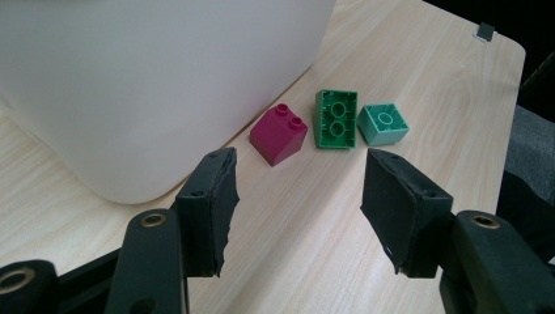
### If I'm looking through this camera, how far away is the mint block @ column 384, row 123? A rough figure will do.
10 inches

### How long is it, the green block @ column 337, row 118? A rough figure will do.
2 inches

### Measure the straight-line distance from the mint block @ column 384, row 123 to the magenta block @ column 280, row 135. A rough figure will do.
4 inches

